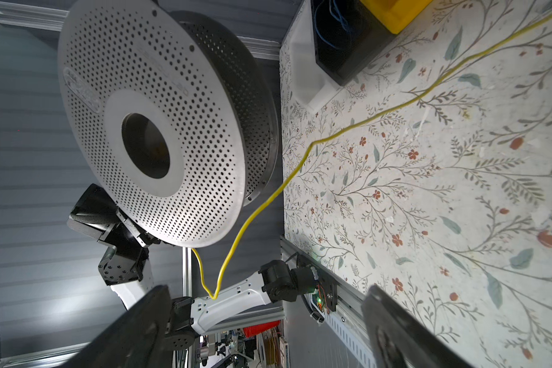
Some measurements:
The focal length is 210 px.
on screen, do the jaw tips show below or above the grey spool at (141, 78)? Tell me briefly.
The jaw tips appear below the grey spool at (141, 78) in the image.
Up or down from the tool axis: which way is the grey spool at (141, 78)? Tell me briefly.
You'd move up.
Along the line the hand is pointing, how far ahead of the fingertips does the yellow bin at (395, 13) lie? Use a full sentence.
In the pointing direction, the distance still to close between the jaws and the yellow bin is 10.2in.
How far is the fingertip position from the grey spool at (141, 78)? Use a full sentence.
From the fingertips, the distance to the grey spool at (141, 78) comes to 6.0in.
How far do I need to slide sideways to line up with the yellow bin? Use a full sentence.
The TCP must translate sideways to align with the yellow bin, by 6.5in to the right.
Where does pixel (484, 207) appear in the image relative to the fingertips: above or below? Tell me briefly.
Pixel (484, 207) appears above the fingertips in the image.
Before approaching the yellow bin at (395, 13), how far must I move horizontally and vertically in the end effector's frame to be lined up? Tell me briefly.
It's 6.5in to the right and 5.8in up.
